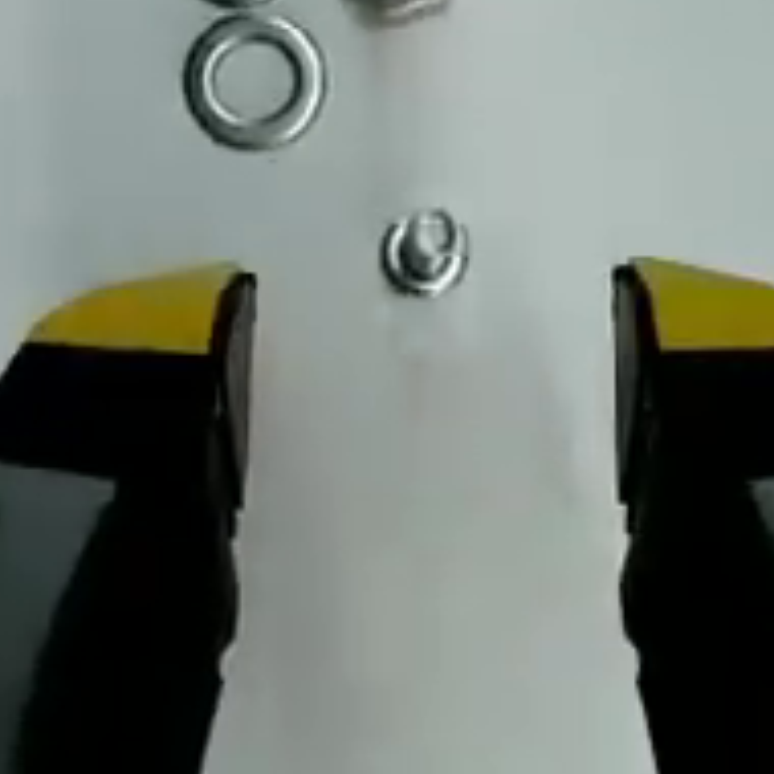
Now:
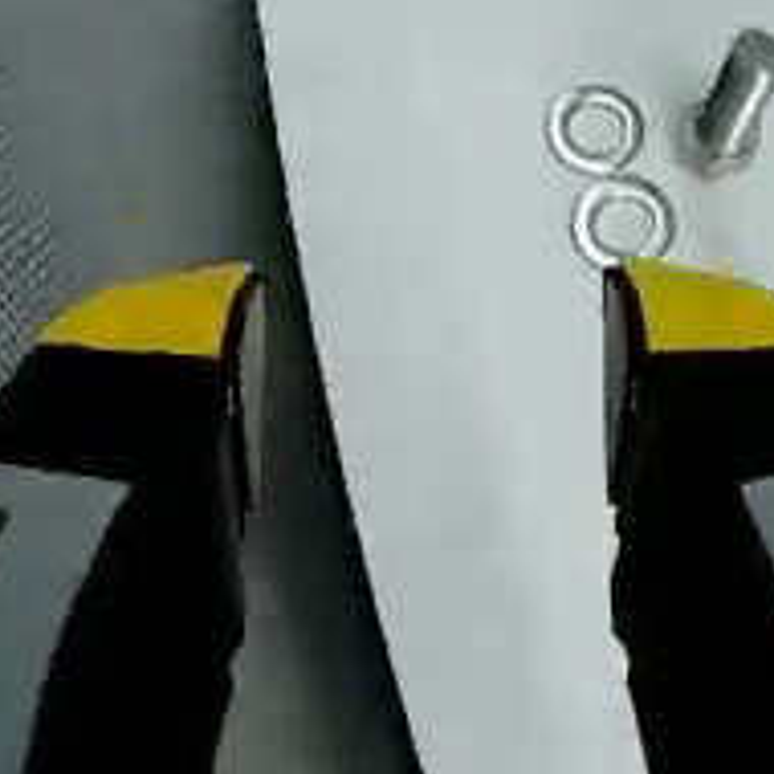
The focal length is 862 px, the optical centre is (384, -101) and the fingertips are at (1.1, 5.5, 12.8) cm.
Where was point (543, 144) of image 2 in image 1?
out of view
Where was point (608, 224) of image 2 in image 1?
[235, 74]
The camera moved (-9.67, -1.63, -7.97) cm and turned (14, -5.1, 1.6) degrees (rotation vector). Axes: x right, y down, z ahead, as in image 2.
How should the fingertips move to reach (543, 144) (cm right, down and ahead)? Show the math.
Same point in image 1: out of view, so can't triangulate
Depth by eye ≈ 30.1 cm
Right of the camera ≈ 5.8 cm
Down from the camera ≈ 8.9 cm
Offset = (right, down, depth) - fingertips = (5.8, 8.9, 30.1) - (1.1, 5.5, 12.8) = (4.7, 3.4, 17.3) cm
Between the fingers? no
